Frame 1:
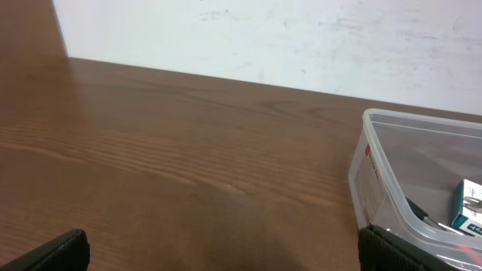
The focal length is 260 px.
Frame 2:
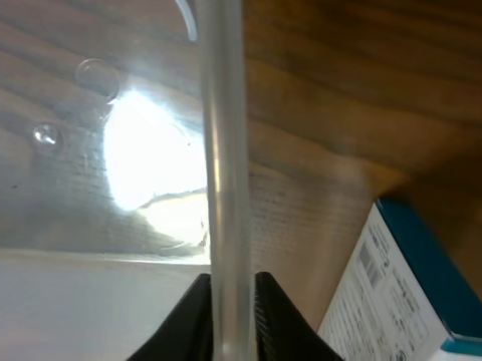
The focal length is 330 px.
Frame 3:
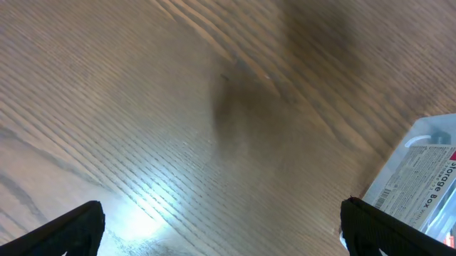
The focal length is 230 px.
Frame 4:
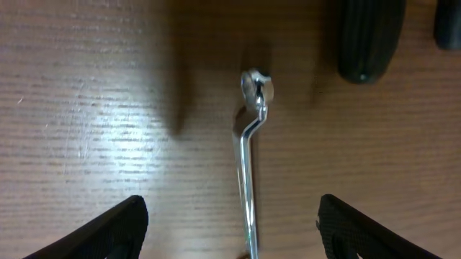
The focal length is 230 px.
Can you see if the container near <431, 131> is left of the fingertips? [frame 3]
No.
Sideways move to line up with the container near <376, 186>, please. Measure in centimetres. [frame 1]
Right 14cm.
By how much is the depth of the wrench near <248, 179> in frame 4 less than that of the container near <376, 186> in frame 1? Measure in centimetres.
11cm.
